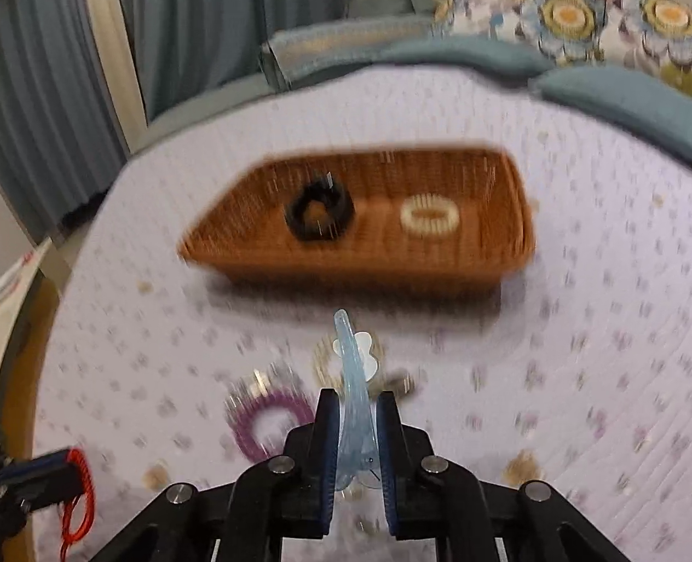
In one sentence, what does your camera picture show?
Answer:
It shows a gripper holding a translucent light blue object in front of a brown wicker basket on a pale floral-patterned surface.
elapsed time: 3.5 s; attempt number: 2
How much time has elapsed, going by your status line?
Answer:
3.5 seconds have elapsed.
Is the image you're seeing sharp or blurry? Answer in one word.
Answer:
Blurry
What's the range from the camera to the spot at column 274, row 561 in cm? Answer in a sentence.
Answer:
The spot at column 274, row 561 is at a depth of 4.8 cm.
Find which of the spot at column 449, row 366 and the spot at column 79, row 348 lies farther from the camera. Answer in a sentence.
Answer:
Of the spot at column 449, row 366 and the spot at column 79, row 348, the camera is farther from the spot at column 79, row 348.
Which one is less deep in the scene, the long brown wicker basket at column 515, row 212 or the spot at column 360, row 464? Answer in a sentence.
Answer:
Between the long brown wicker basket at column 515, row 212 and the spot at column 360, row 464, the one that comes first in depth is the spot at column 360, row 464.
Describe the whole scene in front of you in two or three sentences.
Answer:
My black gripper is holding a translucent light blue item above a pale surface covered in a small floral print. A brown wicker basket with a dark ring-shaped item and a cream one inside sits further back, and a purple ring and other small items lie nearer to me. Blue-grey curtains and patterned fabric are visible in the background.
